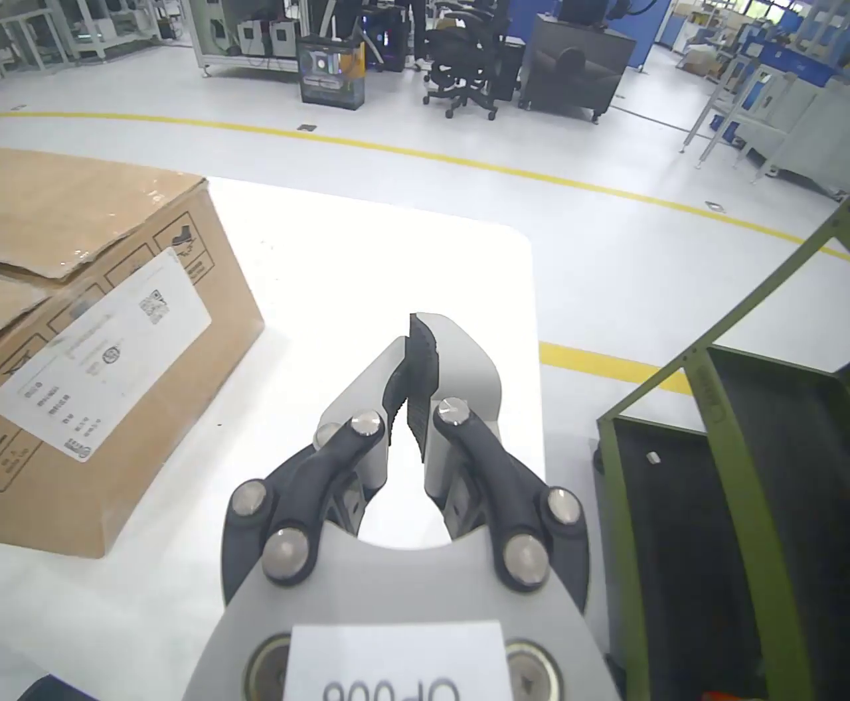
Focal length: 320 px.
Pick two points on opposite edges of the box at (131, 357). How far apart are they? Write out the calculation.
Real size ≈ 26.0 cm
Endpoints: (131, 165), (131, 512)
Size in the image = 512 - 165 = 347 px
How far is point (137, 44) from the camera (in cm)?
349.6
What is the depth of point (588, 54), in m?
2.389
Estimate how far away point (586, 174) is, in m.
2.144
